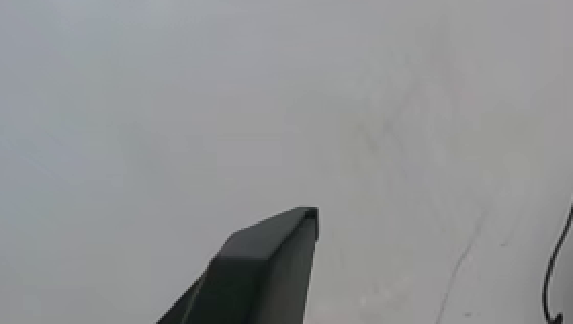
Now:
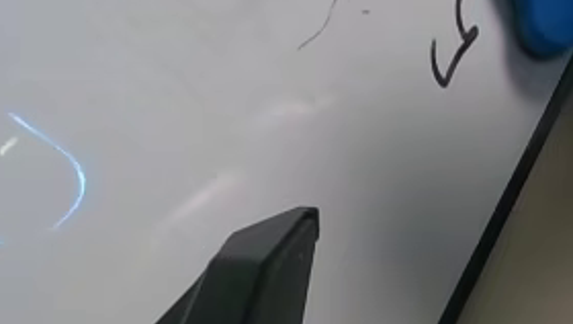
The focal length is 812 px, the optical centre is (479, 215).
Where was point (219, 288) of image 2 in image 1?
on the gripper
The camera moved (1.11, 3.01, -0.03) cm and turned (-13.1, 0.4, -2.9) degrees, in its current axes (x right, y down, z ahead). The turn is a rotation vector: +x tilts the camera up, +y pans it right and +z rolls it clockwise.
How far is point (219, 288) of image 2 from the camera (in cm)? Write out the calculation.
In image 1: it moves with the camera, so can't triangulate
Depth ≈ 9.6 cm
